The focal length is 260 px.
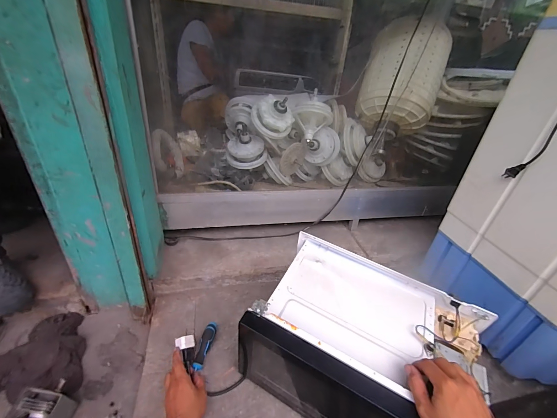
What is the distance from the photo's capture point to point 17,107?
477mm

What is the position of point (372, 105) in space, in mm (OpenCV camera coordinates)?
(346, -382, 942)

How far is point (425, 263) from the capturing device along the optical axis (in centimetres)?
90.5

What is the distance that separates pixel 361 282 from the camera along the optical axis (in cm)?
60.5

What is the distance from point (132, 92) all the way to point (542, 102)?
902mm

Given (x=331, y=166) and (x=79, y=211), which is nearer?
(x=79, y=211)

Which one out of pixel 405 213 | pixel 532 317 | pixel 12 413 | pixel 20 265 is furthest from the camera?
pixel 405 213

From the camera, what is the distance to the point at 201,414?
0.527 meters

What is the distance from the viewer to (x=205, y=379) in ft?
2.000

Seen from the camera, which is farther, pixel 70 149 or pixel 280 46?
pixel 280 46

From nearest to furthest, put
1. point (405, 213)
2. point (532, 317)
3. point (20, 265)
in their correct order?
point (532, 317), point (20, 265), point (405, 213)

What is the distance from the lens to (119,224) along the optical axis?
570 mm

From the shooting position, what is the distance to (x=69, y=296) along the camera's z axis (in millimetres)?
742

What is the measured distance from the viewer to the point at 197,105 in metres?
1.552

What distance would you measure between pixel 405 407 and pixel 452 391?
75 millimetres

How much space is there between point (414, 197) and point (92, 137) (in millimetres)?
1093

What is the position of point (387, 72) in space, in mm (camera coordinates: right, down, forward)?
(383, -480, 896)

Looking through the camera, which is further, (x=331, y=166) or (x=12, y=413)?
(x=331, y=166)

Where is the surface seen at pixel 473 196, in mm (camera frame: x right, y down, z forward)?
(550, -35, 732)

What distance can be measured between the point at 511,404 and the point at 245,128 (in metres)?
1.128

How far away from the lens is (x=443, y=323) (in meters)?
0.577

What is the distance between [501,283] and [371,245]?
0.391 metres

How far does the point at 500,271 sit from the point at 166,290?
3.098ft
